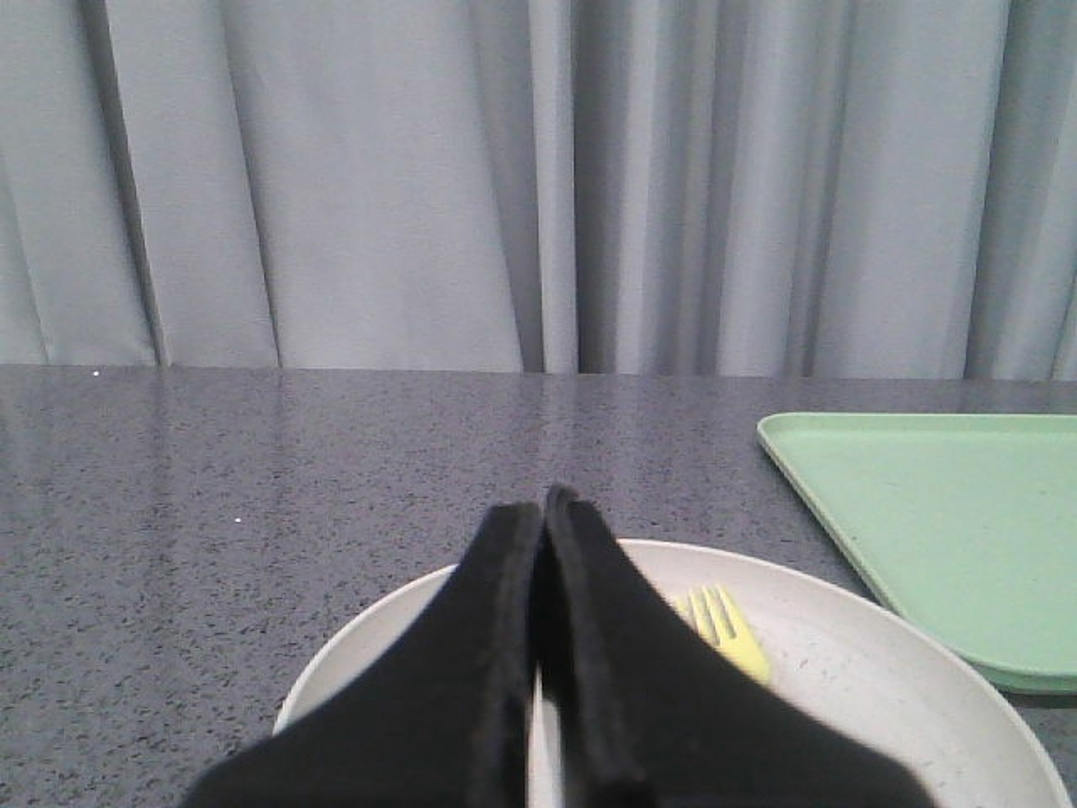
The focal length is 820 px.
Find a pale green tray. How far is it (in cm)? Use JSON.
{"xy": [951, 509], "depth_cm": 41.3}
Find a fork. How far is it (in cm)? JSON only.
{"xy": [709, 610], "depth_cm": 30.1}
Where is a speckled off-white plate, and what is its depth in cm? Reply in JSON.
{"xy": [850, 664], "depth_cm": 27.5}
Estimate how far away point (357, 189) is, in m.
0.628
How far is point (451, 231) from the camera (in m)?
0.636
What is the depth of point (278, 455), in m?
0.480
